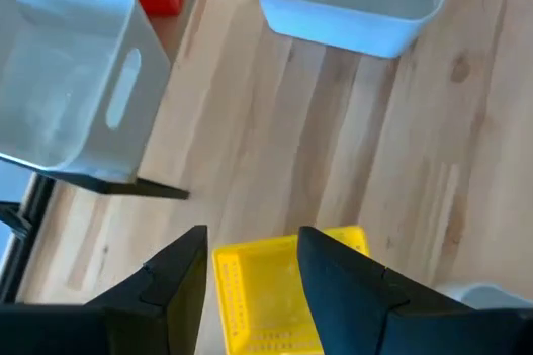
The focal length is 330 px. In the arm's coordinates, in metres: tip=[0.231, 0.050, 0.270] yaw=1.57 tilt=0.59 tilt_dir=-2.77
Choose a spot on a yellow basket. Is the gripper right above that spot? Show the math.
Yellow basket: pixel (268, 324)
Where the gripper would land: (297, 246)
Error right in the picture ≈ -0.036 m
Error up in the picture ≈ -0.087 m
Picture right, in the arm's axes = (cos(yaw), sin(yaw)) = (cos(1.57), sin(1.57)) = (0.001, 1.000)
Picture up, in the arm's axes = (-sin(yaw), cos(yaw)) = (-1.000, 0.001)
Move = error right · picture right + error up · picture up = -0.036 · (0.001, 1.000) + (-0.087) · (-1.000, 0.001) = (0.087, -0.036) m
New position = tip + move = (0.231, 0.050) + (0.087, -0.036) = (0.318, 0.014) m
Length of the move = √(0.087² + (-0.036)²) = 0.094 m
Lined up (within 0.02 m)? 0.094 ≥ 0.02, so no
